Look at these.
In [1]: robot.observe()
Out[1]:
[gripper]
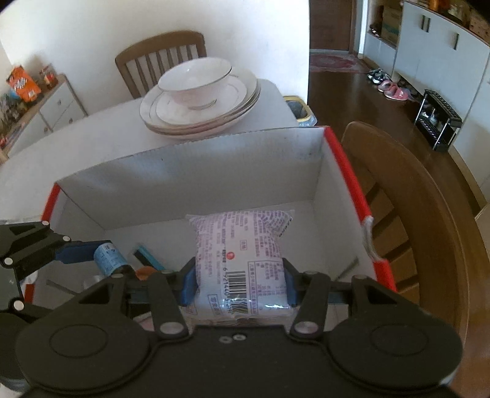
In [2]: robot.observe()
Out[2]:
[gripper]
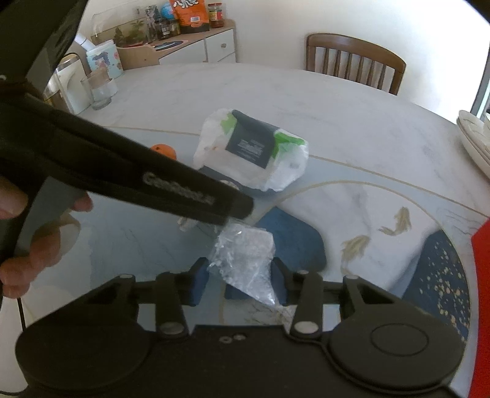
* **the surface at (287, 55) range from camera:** 900 mm
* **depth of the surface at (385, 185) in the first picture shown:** 283 mm
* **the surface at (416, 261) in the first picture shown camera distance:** 229 mm
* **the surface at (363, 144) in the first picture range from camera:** 302 mm
